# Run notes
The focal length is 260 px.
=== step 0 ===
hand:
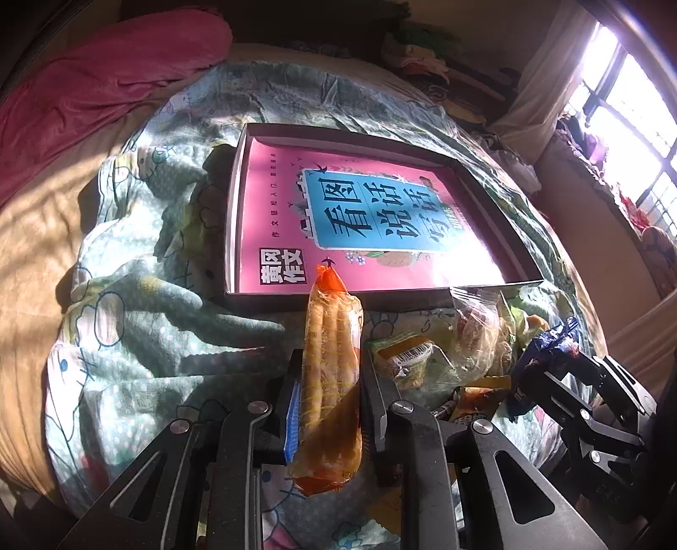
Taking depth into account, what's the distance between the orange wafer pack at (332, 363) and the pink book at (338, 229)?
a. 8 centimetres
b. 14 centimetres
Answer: b
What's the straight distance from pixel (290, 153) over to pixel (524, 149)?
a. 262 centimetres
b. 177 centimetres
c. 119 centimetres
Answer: b
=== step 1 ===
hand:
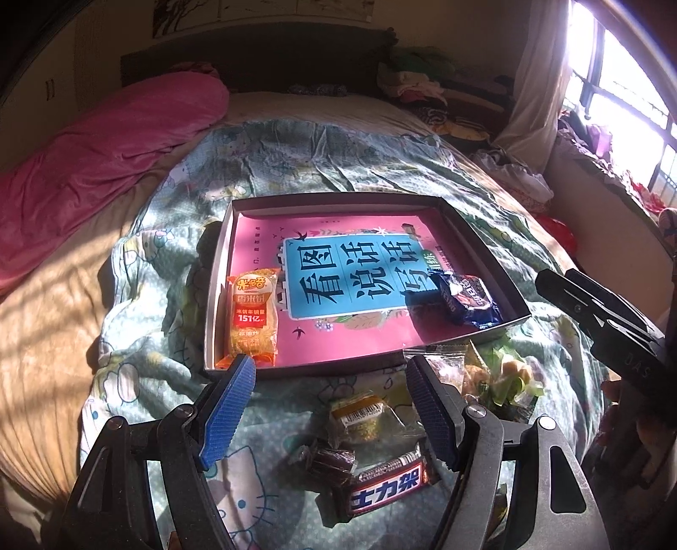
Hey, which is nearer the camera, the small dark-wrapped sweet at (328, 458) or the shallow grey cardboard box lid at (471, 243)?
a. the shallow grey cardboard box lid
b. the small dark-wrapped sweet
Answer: b
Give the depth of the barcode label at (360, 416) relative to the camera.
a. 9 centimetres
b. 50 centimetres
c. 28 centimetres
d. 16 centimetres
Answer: d
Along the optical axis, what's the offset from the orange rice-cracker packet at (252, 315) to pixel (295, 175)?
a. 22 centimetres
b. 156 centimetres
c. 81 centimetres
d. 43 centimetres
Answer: a
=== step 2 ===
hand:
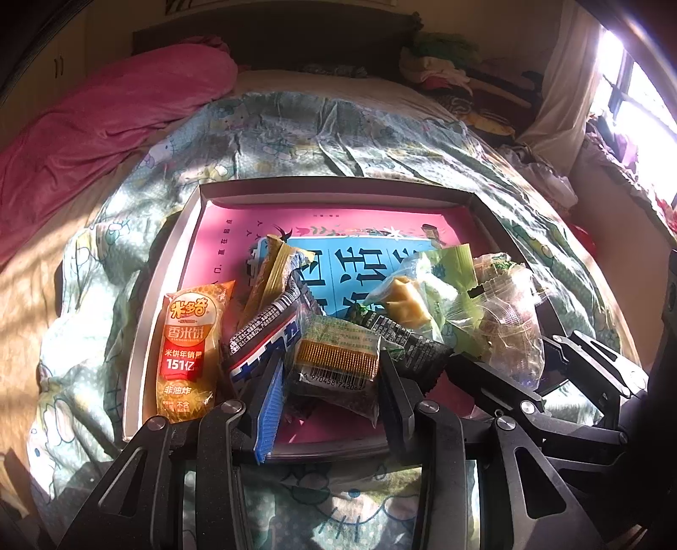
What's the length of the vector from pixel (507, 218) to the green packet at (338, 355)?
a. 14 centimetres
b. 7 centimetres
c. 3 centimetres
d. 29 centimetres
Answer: d
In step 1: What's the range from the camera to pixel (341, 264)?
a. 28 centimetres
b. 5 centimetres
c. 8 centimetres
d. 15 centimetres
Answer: a
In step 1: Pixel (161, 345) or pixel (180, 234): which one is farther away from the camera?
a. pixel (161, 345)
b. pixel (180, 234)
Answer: b
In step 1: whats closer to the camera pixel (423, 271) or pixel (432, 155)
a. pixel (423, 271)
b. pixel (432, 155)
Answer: a
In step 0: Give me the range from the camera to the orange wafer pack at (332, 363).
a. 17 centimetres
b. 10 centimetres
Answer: b
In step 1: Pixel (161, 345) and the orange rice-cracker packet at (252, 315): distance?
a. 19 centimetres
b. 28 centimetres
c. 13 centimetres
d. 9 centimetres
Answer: d
